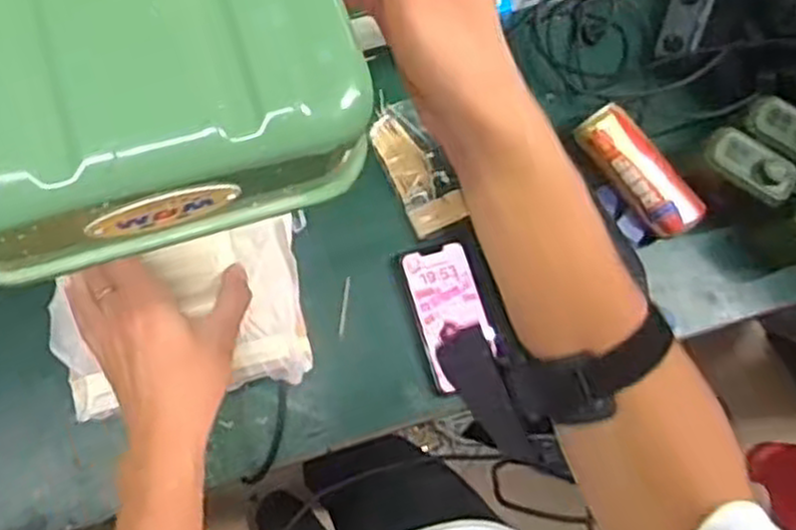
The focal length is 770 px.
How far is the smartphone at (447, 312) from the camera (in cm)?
76.7
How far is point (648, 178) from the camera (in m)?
0.776
